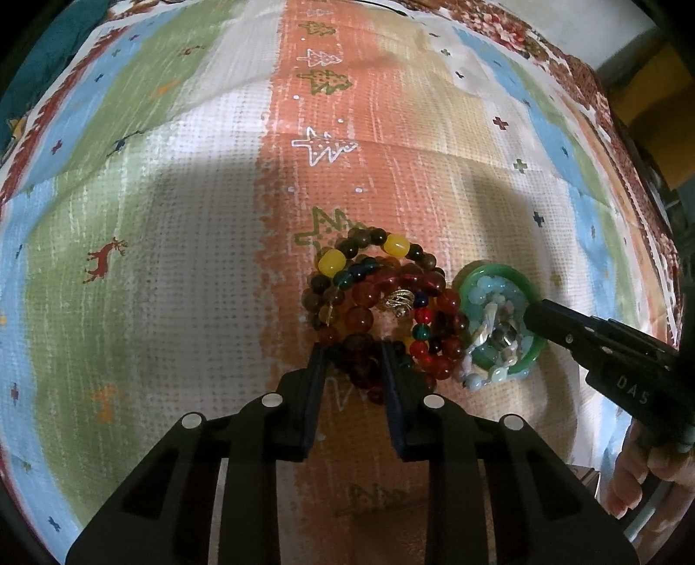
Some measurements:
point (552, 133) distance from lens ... 25 cm.
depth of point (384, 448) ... 12 cm.
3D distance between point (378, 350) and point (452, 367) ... 5 cm.
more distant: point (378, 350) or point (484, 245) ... Point (484, 245).
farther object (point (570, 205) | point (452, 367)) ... Point (570, 205).
